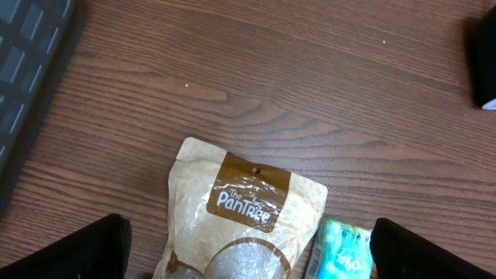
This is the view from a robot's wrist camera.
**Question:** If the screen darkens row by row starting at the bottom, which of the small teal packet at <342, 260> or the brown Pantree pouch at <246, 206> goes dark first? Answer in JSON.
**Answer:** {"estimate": "the small teal packet"}

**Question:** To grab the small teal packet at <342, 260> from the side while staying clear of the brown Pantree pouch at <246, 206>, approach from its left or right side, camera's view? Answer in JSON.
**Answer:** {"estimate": "right"}

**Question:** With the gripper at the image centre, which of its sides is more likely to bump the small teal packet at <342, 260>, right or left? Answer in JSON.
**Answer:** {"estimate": "right"}

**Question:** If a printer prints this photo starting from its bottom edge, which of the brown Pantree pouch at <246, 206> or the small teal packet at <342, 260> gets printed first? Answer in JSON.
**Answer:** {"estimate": "the small teal packet"}

